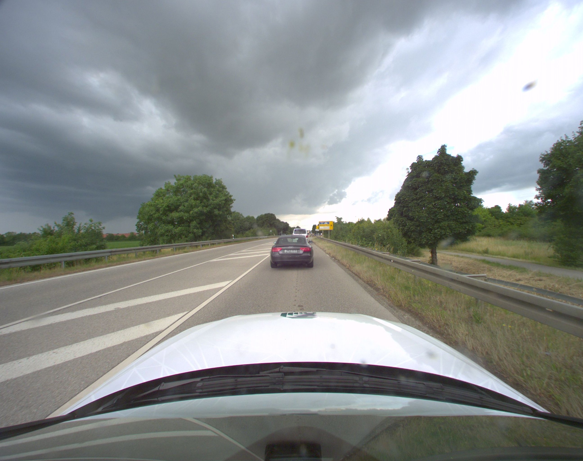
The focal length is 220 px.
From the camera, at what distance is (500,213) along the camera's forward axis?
2191 inches

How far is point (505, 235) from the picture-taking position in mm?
41735

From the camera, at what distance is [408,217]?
52.6 ft

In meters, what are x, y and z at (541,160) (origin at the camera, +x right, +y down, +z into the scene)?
(16.44, -4.50, 14.55)

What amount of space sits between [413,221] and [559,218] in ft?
38.1

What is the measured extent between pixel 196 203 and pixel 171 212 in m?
6.53

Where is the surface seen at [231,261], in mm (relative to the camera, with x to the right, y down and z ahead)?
(-3413, 1690, 11652)

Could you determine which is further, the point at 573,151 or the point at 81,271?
the point at 573,151

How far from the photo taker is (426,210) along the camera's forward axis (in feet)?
47.4

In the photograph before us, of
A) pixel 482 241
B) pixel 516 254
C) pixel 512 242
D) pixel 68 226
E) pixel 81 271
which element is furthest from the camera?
pixel 482 241

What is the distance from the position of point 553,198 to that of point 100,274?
89.6 feet

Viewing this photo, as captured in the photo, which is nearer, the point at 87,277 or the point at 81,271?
the point at 87,277

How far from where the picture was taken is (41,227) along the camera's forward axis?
12201 mm

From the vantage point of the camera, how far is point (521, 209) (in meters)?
55.7

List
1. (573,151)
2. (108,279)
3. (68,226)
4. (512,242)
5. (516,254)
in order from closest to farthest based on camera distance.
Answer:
1. (108,279)
2. (68,226)
3. (573,151)
4. (516,254)
5. (512,242)

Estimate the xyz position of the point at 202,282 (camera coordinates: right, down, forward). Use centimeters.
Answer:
(-289, 163, 682)

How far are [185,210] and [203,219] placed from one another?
4.32 metres

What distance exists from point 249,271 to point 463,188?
14478 millimetres

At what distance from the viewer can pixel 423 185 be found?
15034 millimetres

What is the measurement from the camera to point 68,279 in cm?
730

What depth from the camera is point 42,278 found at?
24.9 feet

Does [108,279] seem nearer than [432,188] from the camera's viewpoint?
Yes

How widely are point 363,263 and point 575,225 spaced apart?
20758 millimetres
